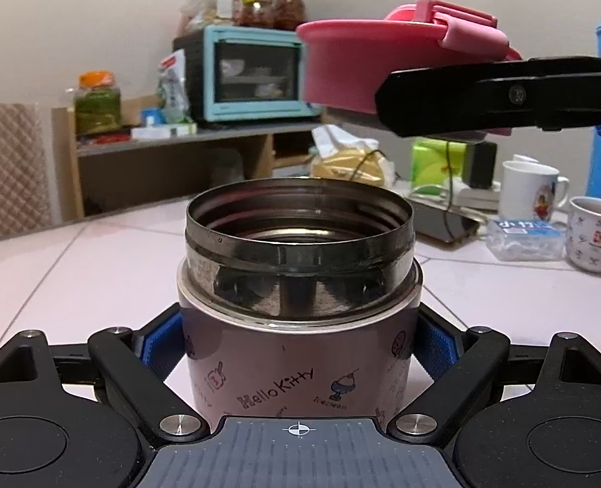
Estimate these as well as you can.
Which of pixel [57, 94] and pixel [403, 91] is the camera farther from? pixel [57, 94]
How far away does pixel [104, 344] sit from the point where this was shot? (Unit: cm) 8.8
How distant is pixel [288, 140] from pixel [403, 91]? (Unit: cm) 124.5
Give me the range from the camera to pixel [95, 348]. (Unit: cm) 8.7
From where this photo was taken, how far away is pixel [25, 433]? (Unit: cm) 5.3
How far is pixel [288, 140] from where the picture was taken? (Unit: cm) 131.0
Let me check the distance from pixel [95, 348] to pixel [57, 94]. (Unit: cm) 126.1
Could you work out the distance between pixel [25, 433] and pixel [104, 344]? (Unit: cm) 3.7
